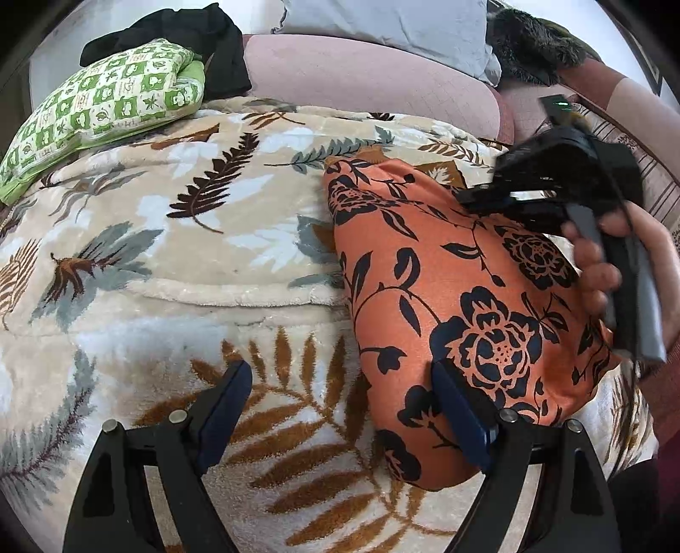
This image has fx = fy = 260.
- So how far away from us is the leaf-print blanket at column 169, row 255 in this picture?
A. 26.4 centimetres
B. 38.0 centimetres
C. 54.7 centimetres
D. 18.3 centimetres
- D. 18.3 centimetres
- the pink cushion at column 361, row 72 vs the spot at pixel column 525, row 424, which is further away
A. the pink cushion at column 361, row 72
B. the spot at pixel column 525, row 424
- A. the pink cushion at column 361, row 72
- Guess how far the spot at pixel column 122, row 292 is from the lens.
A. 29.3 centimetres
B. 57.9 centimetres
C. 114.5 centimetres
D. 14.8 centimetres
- D. 14.8 centimetres
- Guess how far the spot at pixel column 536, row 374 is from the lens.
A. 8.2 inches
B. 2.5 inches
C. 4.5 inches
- C. 4.5 inches
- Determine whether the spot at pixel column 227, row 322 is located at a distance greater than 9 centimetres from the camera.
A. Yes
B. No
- A. Yes
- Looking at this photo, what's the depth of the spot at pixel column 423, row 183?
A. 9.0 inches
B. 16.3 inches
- A. 9.0 inches
